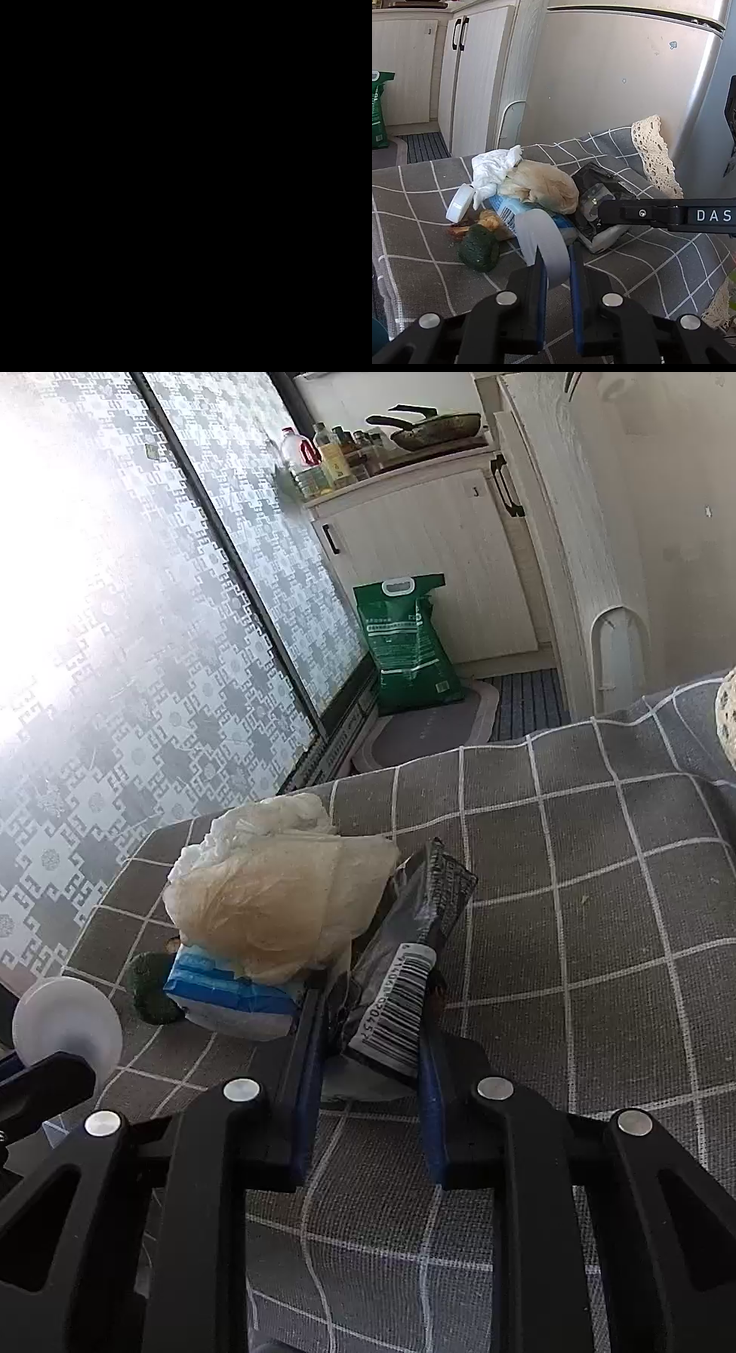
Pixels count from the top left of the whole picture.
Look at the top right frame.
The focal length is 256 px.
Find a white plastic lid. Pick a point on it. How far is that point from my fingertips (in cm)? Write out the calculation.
Where the fingertips would meet: pixel (557, 251), depth ≈ 13.1 cm
White plastic lid: pixel (542, 242), depth ≈ 10.4 cm
Ahead = object depth - fingertip depth = 10.4 - 13.1 = -2.7 cm
Right of the fingertips ≈ -0.6 cm
Down from the fingertips ≈ -1.1 cm
Distance = √(ahead² + right² + down²) = √((-2.7)² + (-0.6)² + (-1.1)²) = 3.0 cm
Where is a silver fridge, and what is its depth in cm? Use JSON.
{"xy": [644, 76], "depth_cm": 31.2}
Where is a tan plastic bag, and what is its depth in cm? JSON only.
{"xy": [546, 188], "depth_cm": 17.7}
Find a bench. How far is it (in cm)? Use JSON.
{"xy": [415, 225], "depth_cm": 15.5}
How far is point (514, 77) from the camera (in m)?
0.584
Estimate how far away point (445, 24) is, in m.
1.057
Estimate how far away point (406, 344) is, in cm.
5.2
